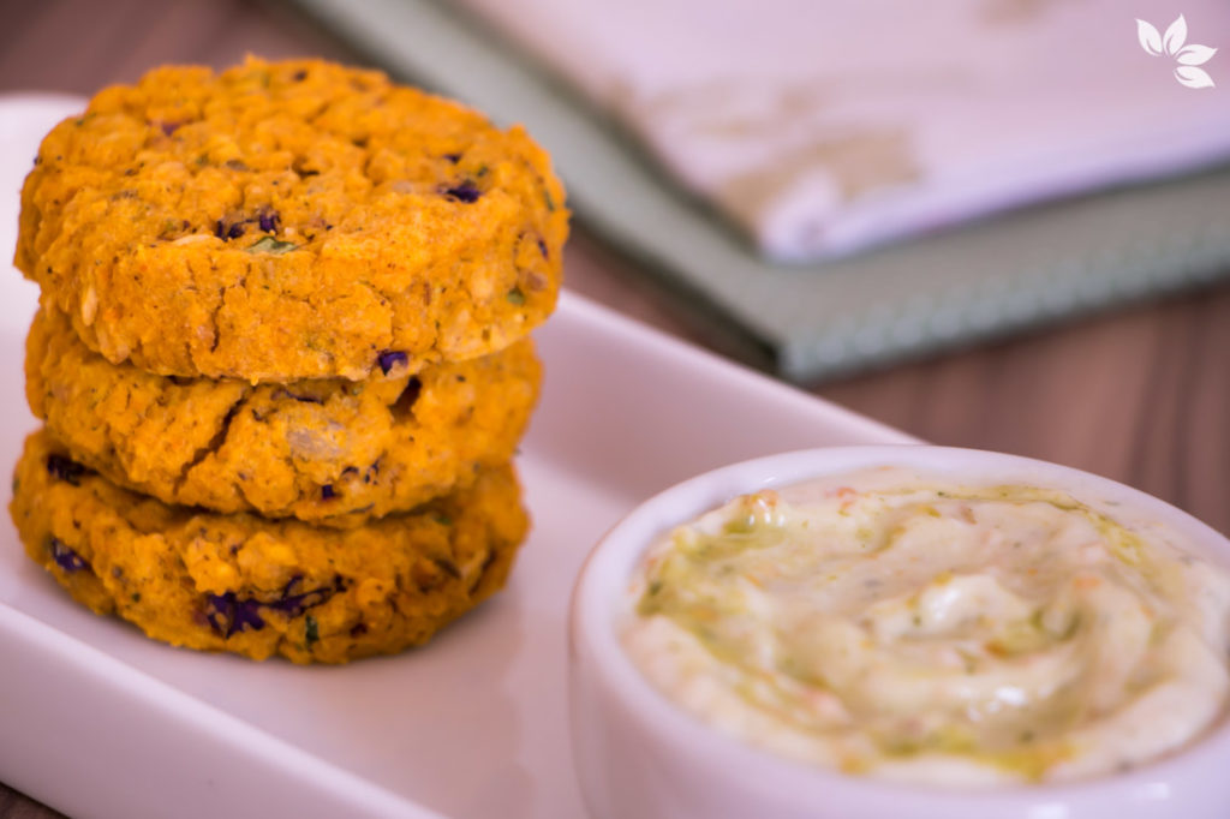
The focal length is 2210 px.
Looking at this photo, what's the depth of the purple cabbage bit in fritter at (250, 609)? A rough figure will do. 0.28 m
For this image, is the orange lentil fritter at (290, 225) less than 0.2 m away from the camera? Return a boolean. False
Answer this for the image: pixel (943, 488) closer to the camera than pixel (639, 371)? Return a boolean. True
